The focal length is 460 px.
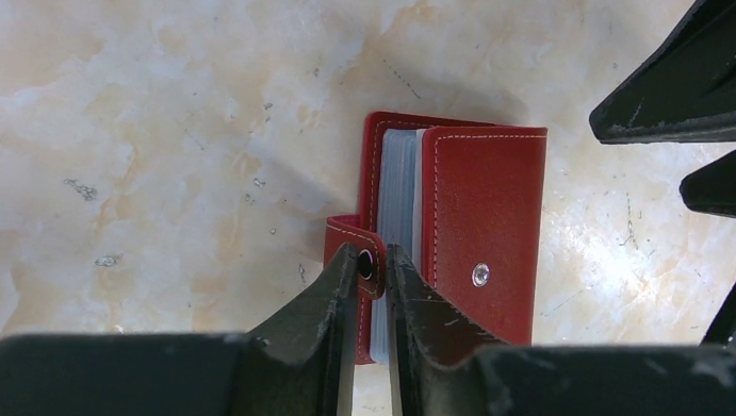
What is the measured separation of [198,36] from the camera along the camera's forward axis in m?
0.157

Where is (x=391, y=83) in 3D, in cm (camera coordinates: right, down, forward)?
(0.9, -5.0, 18.2)

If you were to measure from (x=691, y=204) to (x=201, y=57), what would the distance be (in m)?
0.182

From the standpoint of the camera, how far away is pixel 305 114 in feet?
0.566

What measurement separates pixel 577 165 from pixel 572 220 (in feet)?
0.089

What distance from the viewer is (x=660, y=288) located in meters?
0.251

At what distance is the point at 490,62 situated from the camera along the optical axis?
0.195 metres

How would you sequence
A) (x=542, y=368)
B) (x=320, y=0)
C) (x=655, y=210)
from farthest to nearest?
(x=655, y=210), (x=320, y=0), (x=542, y=368)

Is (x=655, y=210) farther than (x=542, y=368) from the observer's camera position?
Yes

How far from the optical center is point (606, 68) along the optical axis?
21.6cm

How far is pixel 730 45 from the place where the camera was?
0.112 metres

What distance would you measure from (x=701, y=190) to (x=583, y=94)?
7.2 centimetres

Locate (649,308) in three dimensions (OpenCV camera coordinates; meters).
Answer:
(0.154, 0.055, 0.250)

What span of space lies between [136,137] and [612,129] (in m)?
0.153

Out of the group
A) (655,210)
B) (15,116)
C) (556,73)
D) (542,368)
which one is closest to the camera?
(542,368)

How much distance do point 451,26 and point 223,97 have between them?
0.314 ft

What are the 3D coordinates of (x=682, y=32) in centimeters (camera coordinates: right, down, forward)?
(8.6, -4.8, 12.3)

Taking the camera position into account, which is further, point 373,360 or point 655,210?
point 655,210

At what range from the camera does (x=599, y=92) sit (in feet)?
0.710

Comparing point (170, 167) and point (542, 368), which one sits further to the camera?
point (170, 167)

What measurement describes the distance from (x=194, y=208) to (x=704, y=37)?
165mm

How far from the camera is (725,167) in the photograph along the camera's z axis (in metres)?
0.160

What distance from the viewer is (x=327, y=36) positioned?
17.1 centimetres
